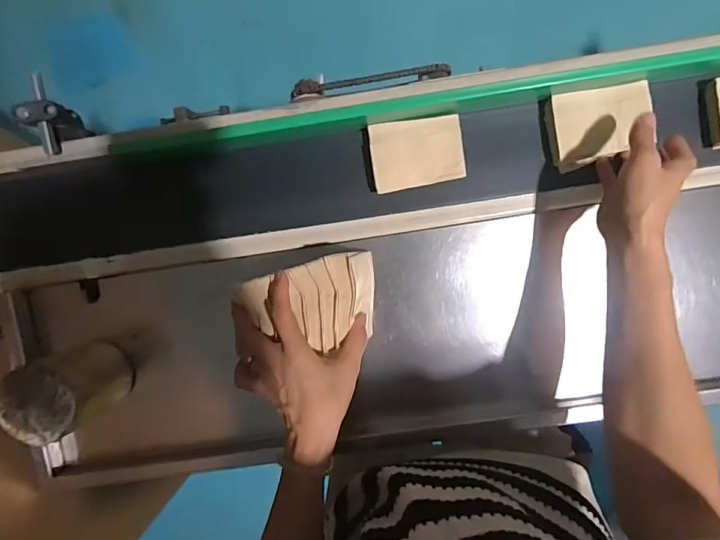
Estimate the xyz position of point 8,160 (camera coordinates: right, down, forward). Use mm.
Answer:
(-410, -128, 524)

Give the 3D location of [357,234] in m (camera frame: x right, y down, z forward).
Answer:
(-0.002, -0.042, 0.501)

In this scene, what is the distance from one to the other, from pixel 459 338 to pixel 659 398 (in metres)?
0.208

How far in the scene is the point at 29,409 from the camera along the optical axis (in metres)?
0.438

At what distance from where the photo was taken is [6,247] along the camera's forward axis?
553 millimetres

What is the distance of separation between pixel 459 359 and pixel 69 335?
18.40 inches

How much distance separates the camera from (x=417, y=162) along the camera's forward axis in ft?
1.518

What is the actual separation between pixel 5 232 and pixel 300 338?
1.285 ft

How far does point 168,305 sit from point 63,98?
3.660ft

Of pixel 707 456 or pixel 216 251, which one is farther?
pixel 216 251

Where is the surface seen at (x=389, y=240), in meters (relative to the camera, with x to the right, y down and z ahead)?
(0.037, -0.035, 0.496)

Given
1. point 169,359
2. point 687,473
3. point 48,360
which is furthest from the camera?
point 169,359

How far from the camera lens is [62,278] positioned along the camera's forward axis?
53.4 cm

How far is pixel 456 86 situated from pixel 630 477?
426 millimetres

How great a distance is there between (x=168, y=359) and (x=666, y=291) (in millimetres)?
591

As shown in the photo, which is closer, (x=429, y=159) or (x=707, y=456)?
(x=707, y=456)

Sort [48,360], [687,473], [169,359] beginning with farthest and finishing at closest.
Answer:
[169,359]
[48,360]
[687,473]

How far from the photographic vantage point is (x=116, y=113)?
1336 mm

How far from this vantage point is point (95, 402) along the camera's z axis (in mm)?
471

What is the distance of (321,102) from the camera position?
19.80 inches

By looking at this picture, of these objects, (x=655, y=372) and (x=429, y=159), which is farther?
(x=429, y=159)

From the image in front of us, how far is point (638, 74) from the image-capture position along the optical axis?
0.433 metres

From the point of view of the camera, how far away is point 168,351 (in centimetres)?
59.6
